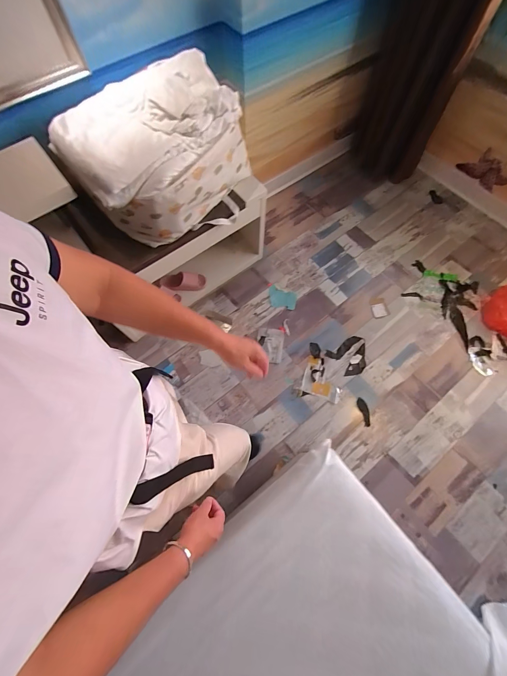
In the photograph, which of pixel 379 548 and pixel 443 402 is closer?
pixel 379 548

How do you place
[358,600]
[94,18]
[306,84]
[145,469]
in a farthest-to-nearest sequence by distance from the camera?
1. [306,84]
2. [94,18]
3. [358,600]
4. [145,469]

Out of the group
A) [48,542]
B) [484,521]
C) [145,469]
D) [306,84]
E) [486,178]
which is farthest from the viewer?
[486,178]

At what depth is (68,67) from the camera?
967 mm

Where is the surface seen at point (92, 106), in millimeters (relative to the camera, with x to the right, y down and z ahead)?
(-577, -833, 1004)

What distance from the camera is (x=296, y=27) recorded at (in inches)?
45.56

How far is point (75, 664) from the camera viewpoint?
0.30 m

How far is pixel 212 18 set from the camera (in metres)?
1.07

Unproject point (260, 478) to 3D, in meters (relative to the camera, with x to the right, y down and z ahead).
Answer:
(0.034, 0.638, 1.270)

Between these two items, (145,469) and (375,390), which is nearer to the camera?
(145,469)

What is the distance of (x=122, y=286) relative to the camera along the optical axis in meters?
0.43

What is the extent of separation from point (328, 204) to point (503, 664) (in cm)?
206.1

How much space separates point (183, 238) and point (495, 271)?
175.7 cm

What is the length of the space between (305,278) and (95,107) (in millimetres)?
1197

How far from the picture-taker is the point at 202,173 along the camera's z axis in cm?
101.2

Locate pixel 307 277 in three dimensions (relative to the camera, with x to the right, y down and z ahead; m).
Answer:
(0.324, -0.360, 1.670)

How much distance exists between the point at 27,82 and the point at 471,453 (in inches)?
89.46

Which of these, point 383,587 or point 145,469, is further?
point 383,587

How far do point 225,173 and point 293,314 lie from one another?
0.77 metres

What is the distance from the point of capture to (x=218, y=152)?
1033 mm

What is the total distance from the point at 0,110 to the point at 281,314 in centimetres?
135.3

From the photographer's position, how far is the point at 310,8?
111.9 cm

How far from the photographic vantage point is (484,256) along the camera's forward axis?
5.440 feet
